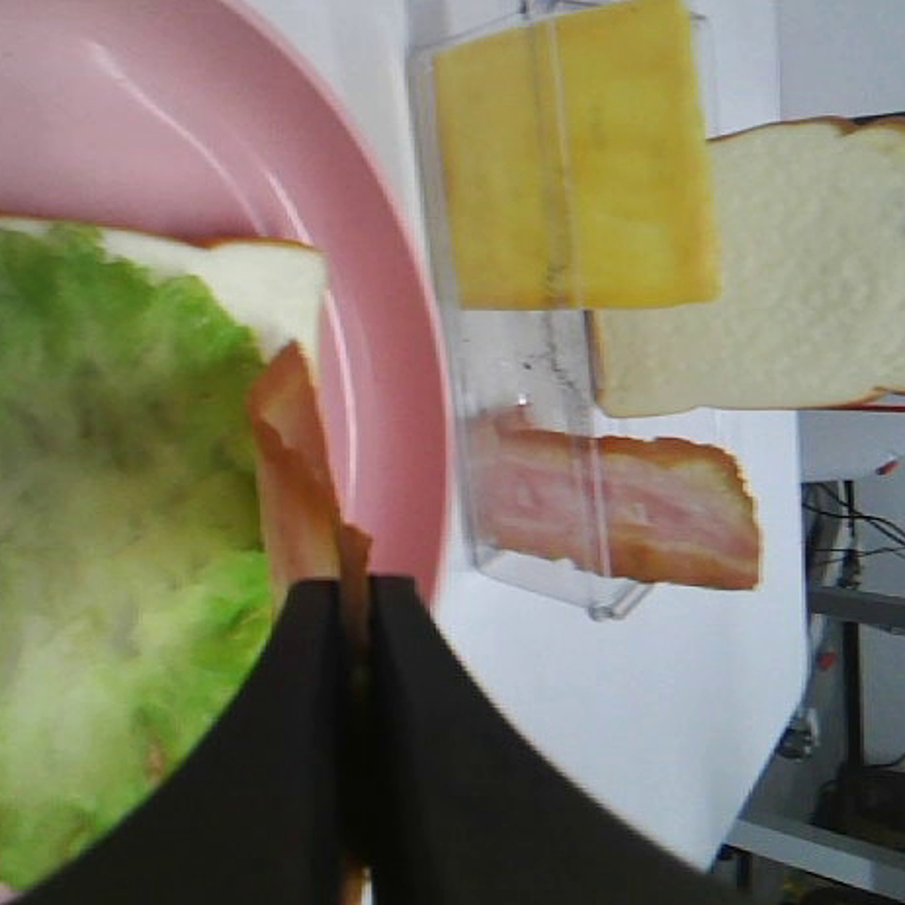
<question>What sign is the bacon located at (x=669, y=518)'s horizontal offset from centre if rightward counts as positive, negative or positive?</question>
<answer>Positive.</answer>
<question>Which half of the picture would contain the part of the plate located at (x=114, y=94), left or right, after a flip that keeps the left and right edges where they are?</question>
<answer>Left.</answer>
